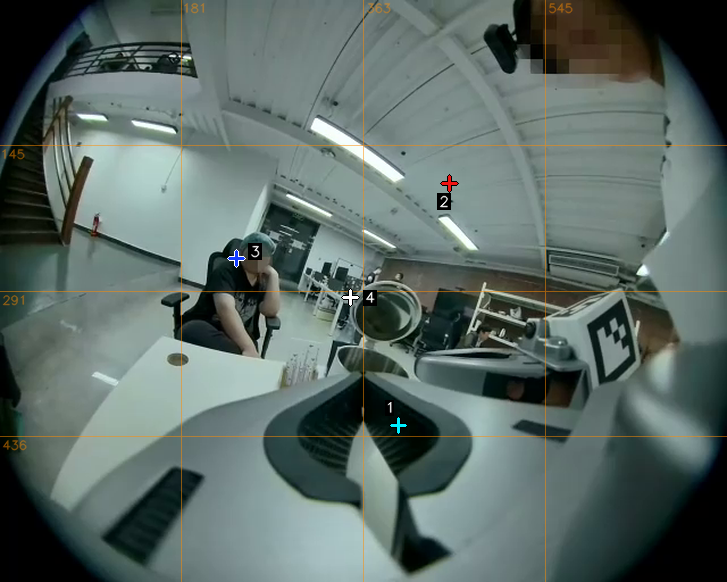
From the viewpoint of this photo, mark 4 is 11.0 feet away.
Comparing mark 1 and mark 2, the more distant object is mark 2.
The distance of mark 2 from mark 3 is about 8.9 feet.
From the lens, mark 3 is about 3.5 feet away.
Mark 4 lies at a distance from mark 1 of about 10.8 feet.
